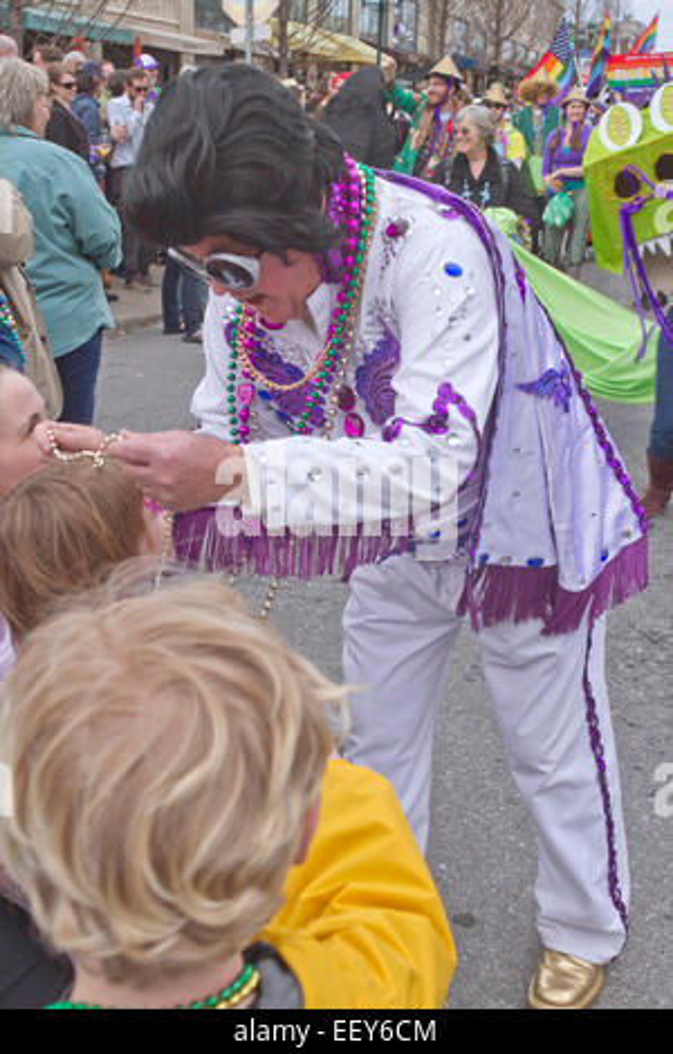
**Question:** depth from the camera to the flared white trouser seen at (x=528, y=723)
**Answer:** 2.70 m

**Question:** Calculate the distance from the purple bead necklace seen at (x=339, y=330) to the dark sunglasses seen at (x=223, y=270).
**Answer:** 0.28 m

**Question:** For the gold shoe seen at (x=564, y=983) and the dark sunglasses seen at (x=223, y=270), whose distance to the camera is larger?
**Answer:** the gold shoe

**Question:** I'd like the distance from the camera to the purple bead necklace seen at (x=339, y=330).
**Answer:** 2.53 m

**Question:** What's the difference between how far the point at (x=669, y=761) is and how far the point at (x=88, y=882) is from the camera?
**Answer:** 1.90 m

